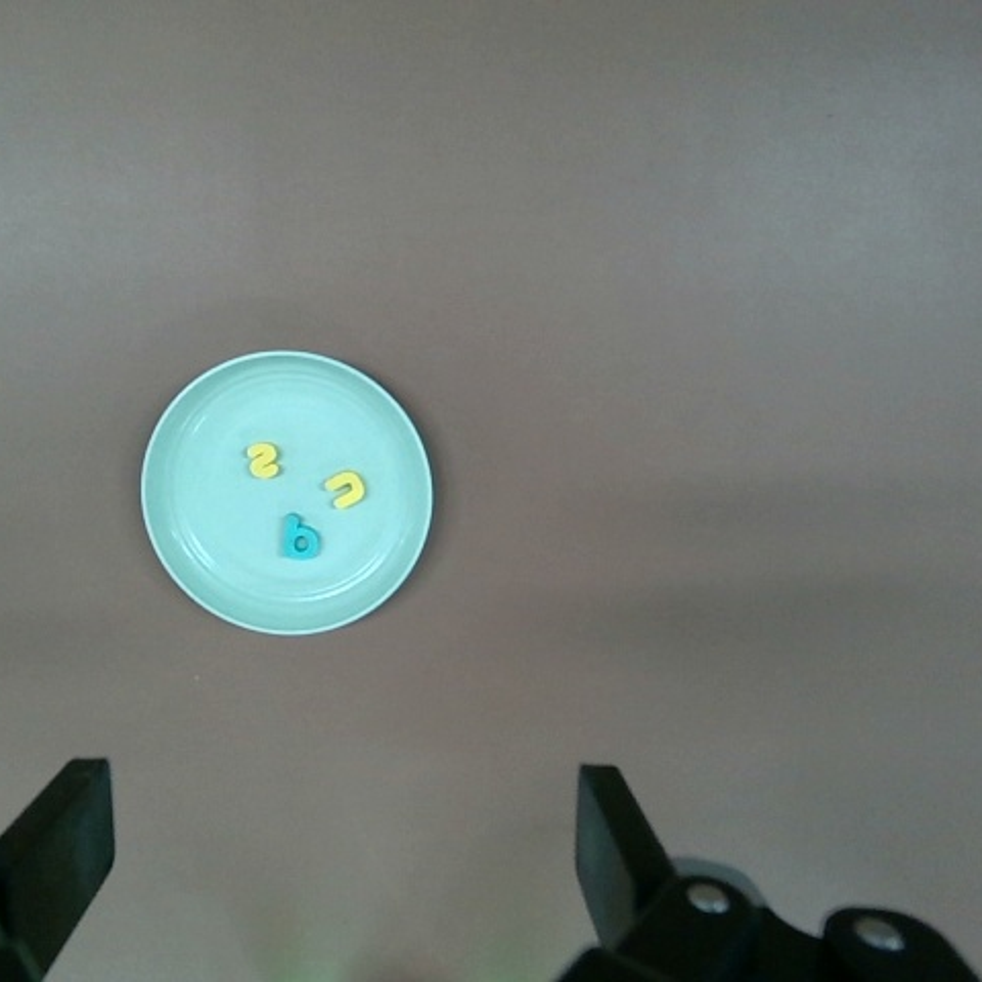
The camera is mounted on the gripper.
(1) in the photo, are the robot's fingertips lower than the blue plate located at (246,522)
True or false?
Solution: True.
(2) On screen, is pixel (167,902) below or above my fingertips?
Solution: Below.
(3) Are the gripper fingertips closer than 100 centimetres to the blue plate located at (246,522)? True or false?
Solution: True.
